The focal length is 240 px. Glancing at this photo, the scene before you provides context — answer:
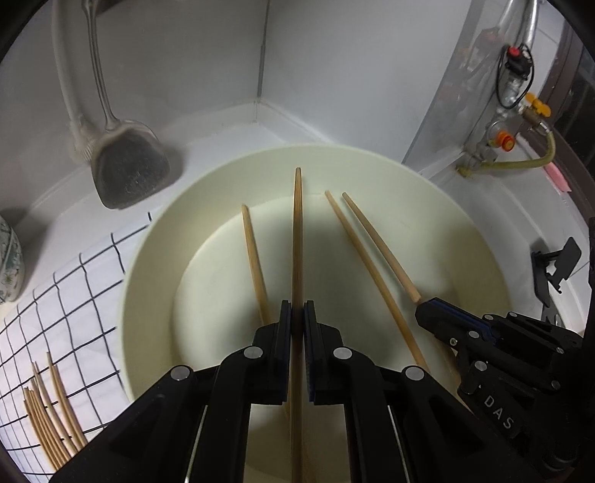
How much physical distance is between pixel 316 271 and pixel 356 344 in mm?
69

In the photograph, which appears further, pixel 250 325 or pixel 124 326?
pixel 250 325

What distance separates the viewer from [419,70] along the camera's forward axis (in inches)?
5.65

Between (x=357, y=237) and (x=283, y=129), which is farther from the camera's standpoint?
(x=283, y=129)

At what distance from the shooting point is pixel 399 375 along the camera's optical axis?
66mm

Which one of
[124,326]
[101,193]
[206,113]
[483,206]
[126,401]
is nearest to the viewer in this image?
[124,326]

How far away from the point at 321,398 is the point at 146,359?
0.106 m

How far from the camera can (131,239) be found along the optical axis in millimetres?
190

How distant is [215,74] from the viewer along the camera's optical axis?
261 mm

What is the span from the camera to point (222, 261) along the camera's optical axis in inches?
7.28

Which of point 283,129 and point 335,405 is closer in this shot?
point 335,405

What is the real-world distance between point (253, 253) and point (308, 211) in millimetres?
70

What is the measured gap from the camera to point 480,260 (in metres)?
0.172

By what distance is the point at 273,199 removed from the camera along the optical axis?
0.733 feet

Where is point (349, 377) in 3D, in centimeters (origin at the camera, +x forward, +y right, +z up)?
(6.4, 1.7, -4.3)

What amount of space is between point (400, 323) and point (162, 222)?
0.644 feet

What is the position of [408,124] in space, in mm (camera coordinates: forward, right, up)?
(185, 106, 112)

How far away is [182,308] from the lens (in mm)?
157

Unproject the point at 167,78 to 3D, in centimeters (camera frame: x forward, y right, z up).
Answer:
(21.8, -17.1, 21.8)

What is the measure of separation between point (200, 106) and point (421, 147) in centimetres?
30.3

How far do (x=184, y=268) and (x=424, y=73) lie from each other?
26.3 centimetres

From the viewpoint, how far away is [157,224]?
0.133 meters

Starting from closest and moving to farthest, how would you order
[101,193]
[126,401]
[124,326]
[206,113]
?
[124,326] → [126,401] → [101,193] → [206,113]
